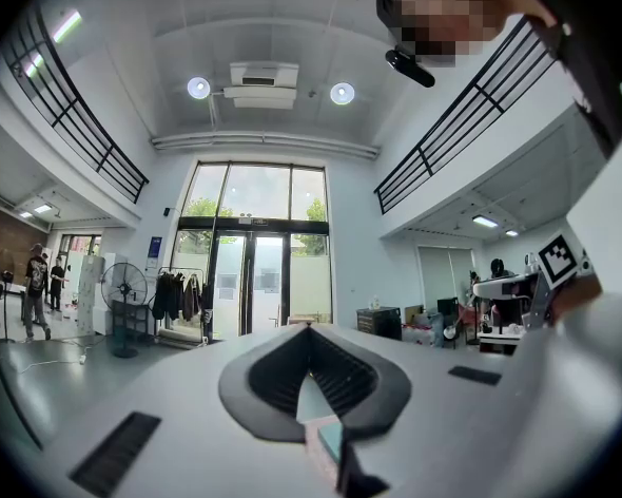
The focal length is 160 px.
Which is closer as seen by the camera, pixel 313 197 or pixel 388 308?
pixel 388 308

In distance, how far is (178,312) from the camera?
2243mm

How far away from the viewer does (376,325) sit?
2259mm

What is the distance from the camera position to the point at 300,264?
340.4 cm

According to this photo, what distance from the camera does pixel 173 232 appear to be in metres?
2.849

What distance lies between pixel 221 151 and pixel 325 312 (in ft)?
15.643

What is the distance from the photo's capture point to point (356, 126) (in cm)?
399.2

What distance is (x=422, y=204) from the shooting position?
2441mm

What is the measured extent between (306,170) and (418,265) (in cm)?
393.1

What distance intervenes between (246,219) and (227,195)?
2.999 feet

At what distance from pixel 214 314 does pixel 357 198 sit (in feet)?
13.820

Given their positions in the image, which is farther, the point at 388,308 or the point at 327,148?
the point at 327,148

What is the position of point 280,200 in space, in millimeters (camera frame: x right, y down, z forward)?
(-727, -1168, 3713)

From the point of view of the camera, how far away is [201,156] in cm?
338.8

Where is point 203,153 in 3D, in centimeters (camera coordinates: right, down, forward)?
(-286.2, -256.2, 335.9)

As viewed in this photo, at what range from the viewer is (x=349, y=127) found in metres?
4.038

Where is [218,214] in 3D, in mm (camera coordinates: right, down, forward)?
(-2125, -787, 3296)

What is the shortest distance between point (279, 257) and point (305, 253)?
0.561m

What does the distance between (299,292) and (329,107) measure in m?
4.842

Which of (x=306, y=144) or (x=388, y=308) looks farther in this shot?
(x=306, y=144)

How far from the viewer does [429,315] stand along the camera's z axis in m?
2.854
